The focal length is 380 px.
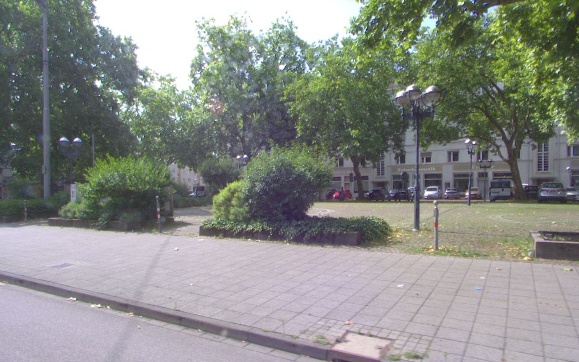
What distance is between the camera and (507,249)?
7901 mm

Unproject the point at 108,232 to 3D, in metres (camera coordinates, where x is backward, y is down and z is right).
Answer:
(-12.24, 1.60, -5.86)

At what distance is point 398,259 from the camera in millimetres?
7348

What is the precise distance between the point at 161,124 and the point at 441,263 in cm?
5254

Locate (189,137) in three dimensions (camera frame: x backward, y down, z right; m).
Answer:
(-51.46, -5.65, -13.50)

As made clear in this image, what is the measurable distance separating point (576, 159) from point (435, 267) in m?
54.7

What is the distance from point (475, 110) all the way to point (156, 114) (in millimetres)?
40885

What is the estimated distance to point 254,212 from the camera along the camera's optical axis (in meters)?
10.7

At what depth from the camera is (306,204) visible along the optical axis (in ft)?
33.0

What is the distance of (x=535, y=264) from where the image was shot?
666cm

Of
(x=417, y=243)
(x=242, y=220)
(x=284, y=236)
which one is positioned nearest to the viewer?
(x=417, y=243)

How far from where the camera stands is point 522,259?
704 cm

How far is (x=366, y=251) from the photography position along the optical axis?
8.16 meters

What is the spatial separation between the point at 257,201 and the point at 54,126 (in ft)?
74.2

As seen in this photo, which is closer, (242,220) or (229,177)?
(242,220)

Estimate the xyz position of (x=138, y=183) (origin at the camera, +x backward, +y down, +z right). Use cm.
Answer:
(-1329, 11, -526)

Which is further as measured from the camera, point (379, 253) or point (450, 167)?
point (450, 167)

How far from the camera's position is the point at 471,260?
7075 millimetres

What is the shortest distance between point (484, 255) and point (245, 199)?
6054 millimetres

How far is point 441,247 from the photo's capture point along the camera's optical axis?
8118 mm

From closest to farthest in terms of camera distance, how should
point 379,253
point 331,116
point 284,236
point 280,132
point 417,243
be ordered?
1. point 379,253
2. point 417,243
3. point 284,236
4. point 331,116
5. point 280,132

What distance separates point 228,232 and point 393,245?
173 inches

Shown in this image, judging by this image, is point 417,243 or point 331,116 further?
point 331,116
